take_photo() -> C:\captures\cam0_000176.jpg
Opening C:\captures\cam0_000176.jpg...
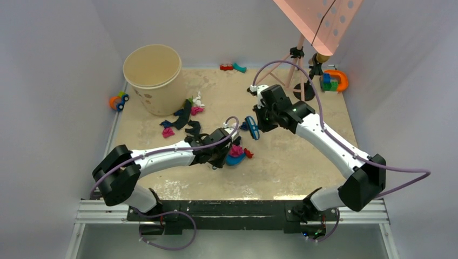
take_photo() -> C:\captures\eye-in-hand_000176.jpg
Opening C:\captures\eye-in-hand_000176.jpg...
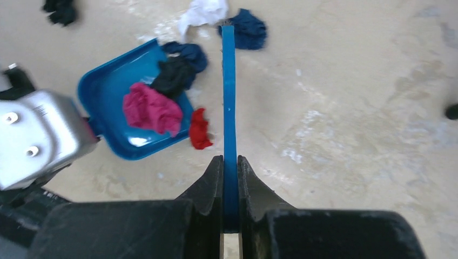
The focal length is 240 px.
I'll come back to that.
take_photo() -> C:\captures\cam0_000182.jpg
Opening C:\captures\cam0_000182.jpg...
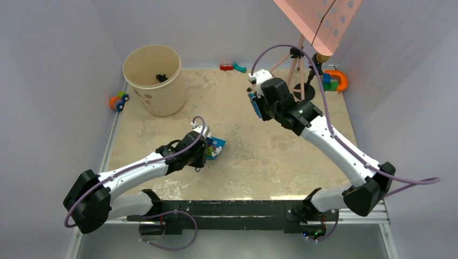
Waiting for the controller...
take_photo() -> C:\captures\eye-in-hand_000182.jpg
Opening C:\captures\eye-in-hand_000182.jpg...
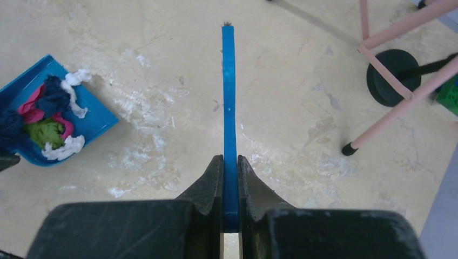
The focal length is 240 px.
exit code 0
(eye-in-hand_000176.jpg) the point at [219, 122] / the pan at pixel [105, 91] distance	5.9 inches
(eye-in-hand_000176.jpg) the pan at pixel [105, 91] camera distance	11.6 inches
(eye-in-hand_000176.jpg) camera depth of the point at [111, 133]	11.6 inches
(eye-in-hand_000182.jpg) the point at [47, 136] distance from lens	11.7 inches
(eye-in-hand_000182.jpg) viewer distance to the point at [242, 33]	15.7 inches
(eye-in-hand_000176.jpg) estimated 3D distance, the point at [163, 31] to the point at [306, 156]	9.7 inches
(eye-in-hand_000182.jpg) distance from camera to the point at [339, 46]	17.0 inches
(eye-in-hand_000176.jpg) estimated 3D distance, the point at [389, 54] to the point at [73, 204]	13.5 inches
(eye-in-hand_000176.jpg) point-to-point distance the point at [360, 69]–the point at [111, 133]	12.7 inches
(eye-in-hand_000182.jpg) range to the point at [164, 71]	14.9 inches
